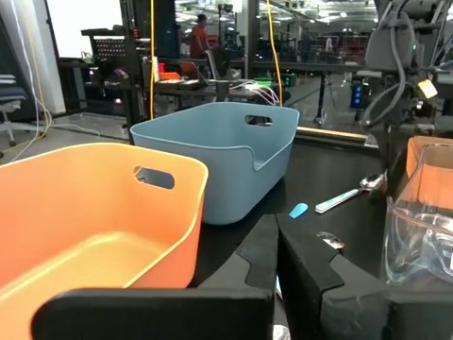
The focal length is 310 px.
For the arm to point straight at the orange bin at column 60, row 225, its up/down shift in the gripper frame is 11.5 cm down.
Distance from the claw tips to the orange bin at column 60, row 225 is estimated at 31.8 cm.
